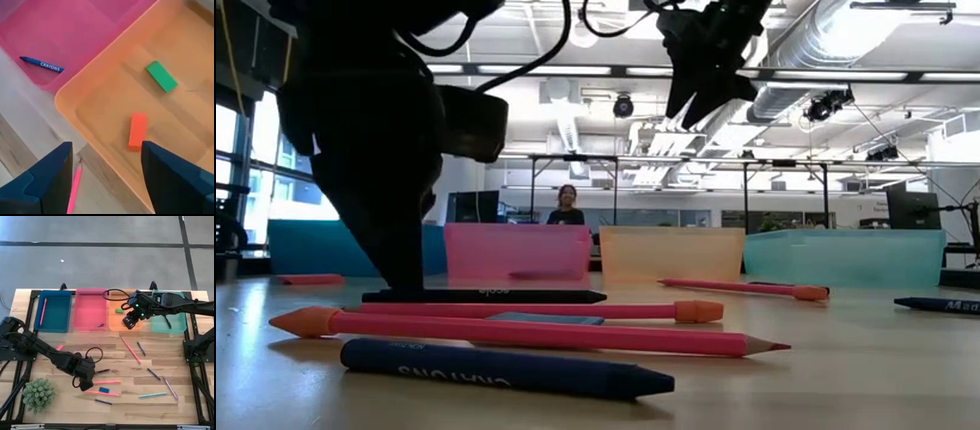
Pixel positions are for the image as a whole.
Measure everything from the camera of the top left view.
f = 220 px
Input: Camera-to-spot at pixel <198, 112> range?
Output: around 31.6 centimetres
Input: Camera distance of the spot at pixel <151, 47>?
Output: around 34.1 centimetres
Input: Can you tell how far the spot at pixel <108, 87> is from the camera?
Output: around 32.9 centimetres
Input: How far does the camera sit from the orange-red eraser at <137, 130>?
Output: around 30.5 centimetres
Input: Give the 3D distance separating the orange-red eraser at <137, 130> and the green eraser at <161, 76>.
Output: around 8.3 centimetres
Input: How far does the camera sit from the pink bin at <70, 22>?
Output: around 35.7 centimetres
